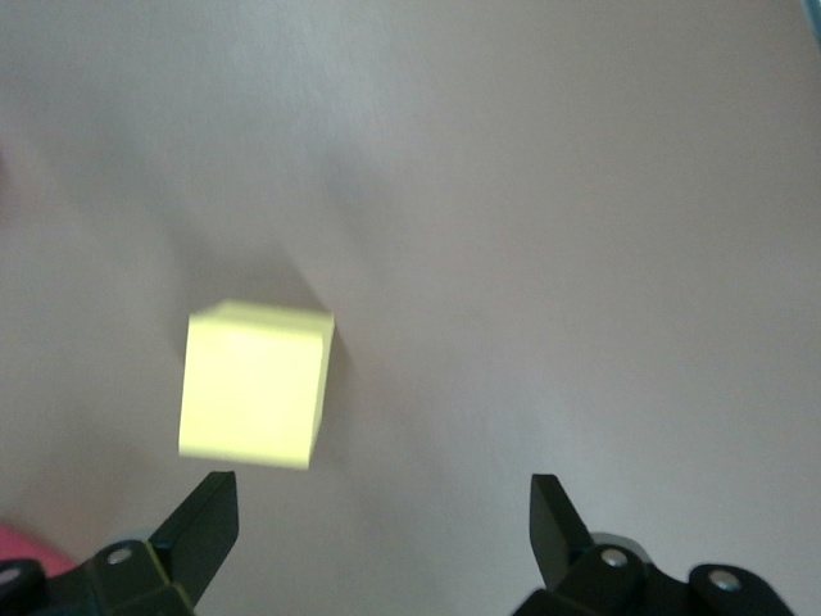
how much do we translate the arm in the plane at right angles to the fingers to target the yellow block
(Unit: centimetres) Number only. Use signs: + is left and up.

+6.2, +3.6

Would the gripper still be short of the yellow block after advancing 3 centimeters in the direction it points? Yes or no?

yes

